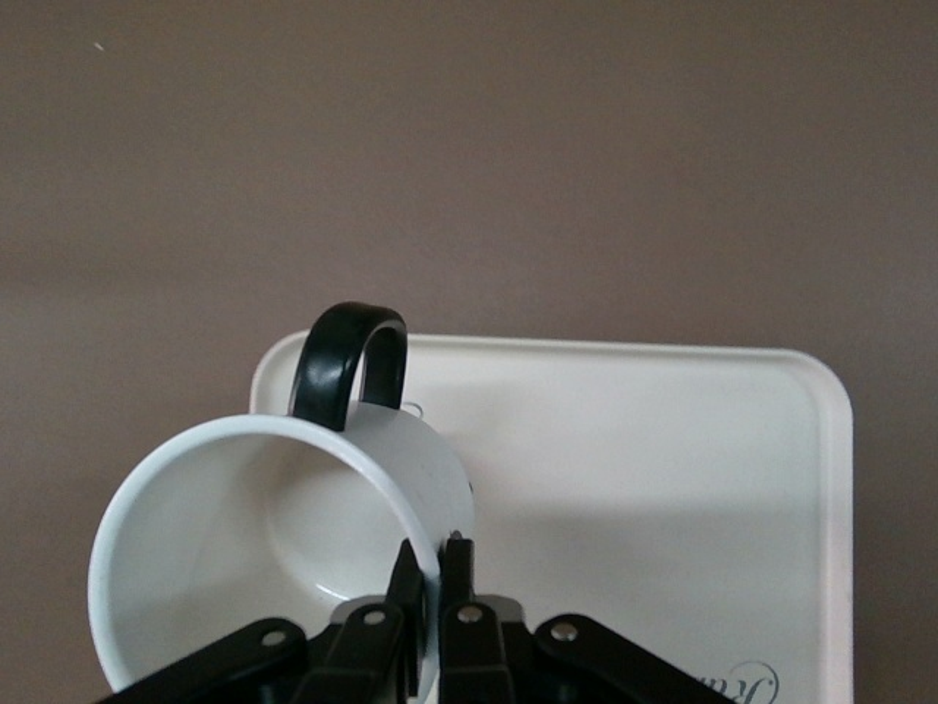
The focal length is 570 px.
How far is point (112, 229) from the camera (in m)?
0.321
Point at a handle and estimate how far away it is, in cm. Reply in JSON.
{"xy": [353, 330], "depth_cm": 15.6}
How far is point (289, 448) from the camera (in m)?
0.198
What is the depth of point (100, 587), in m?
0.146
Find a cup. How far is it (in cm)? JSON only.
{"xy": [255, 517], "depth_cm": 19.9}
